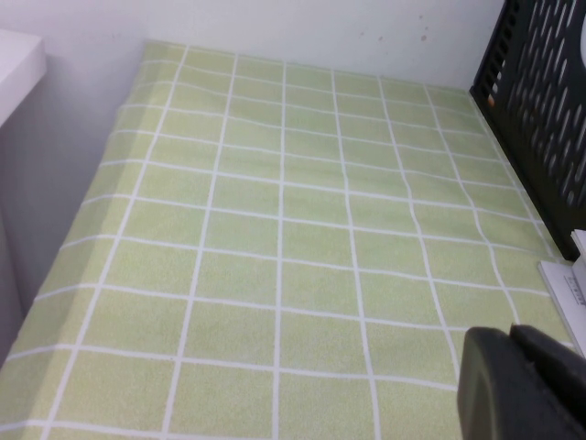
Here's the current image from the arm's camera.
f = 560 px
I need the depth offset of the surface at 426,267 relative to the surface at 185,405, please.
About 10.8 cm.
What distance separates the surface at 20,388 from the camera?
Around 25.6 cm.
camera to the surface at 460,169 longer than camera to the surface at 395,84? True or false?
false
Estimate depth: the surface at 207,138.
The camera is 45.0 cm from the surface at 207,138.
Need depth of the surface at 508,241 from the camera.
It's roughly 41.3 cm from the lens.
